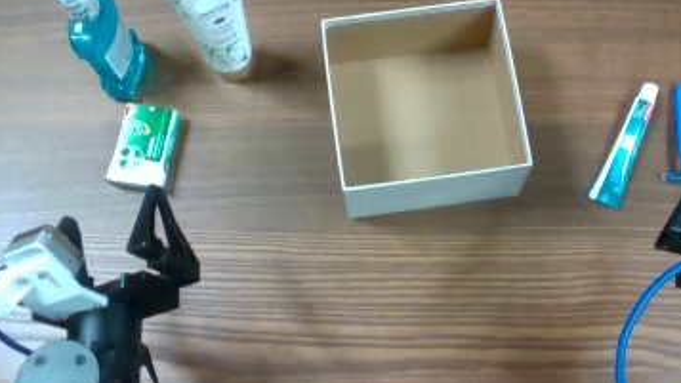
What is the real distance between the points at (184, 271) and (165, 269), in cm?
1.6
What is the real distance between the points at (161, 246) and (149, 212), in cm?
3.8
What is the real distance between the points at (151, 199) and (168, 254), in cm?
5.7
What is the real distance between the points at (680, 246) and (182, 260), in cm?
39.8
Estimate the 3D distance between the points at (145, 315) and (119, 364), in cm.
6.5
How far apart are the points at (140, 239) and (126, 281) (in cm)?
3.4
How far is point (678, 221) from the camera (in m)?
0.722
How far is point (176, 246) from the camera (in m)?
0.726
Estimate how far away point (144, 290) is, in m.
0.681
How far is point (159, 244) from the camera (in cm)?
68.5
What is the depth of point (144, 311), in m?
0.716
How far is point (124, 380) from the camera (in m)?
0.664
